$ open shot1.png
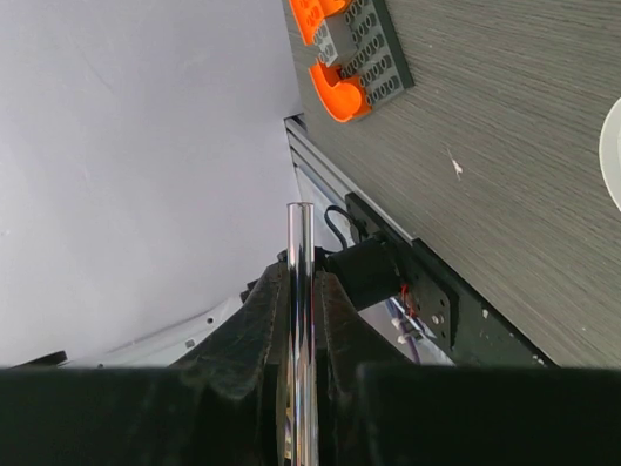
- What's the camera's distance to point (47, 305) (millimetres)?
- Approximately 728 mm.
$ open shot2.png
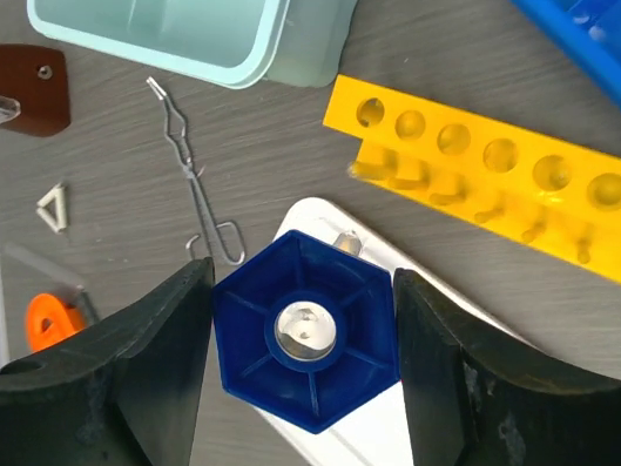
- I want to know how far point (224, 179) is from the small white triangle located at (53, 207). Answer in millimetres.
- Approximately 307 mm.
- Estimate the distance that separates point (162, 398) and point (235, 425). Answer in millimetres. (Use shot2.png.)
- Approximately 490 mm.
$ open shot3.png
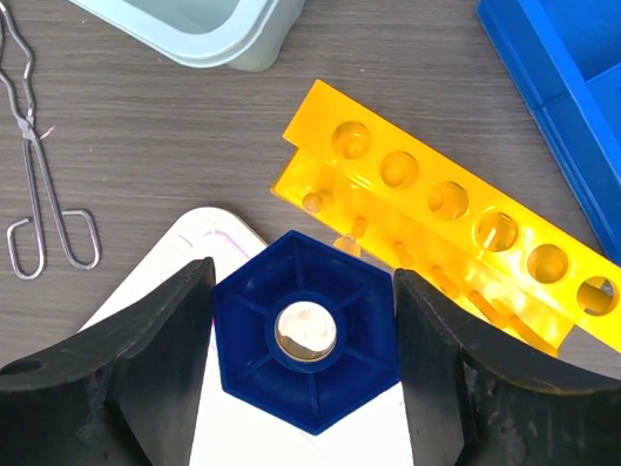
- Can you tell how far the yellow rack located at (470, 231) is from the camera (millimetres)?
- Approximately 279 mm.
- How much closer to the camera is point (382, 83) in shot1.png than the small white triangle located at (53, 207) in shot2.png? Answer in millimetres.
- 315 mm.
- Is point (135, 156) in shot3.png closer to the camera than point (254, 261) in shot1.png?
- Yes.
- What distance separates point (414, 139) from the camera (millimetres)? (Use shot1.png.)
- Approximately 393 mm.
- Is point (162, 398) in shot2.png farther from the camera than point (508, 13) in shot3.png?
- No.
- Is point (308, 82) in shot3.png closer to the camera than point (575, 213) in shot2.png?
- No.
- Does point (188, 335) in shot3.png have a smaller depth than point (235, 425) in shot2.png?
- Yes.
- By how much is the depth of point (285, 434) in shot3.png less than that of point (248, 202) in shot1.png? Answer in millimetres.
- 386 mm.
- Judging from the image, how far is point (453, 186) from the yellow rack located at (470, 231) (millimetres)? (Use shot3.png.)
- Approximately 27 mm.
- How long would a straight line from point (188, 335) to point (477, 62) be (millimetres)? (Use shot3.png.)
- Approximately 320 mm.
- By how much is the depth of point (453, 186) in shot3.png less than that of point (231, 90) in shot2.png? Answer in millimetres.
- 251 mm.
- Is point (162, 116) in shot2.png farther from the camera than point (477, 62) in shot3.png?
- Yes.
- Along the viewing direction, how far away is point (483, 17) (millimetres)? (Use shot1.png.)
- Approximately 267 mm.
